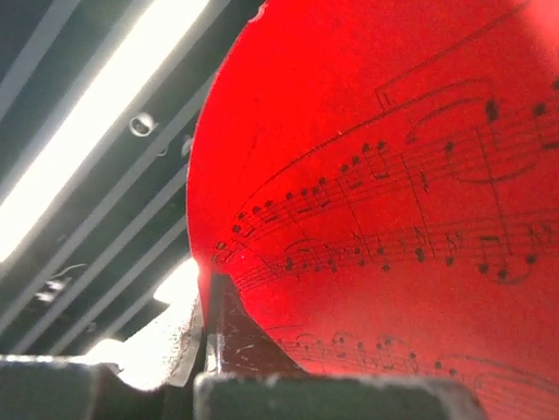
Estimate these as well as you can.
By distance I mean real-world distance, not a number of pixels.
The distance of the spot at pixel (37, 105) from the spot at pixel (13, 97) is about 0.07 m.
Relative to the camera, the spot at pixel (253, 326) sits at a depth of 0.10 m.
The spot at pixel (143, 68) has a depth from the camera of 1.21 m.
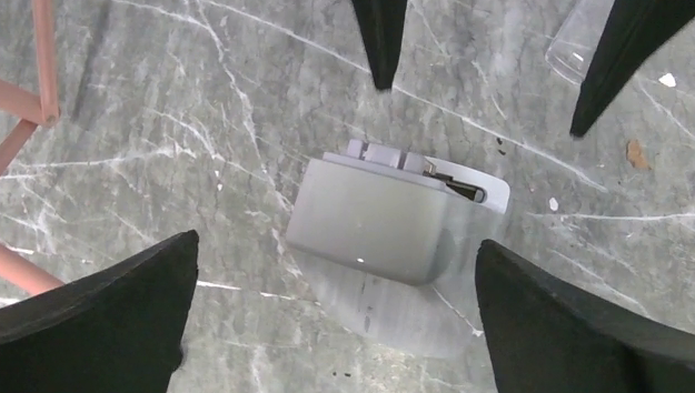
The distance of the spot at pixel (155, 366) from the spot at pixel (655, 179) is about 0.29 m.
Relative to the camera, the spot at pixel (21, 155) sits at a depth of 0.39 m.
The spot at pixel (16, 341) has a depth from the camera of 0.07 m.
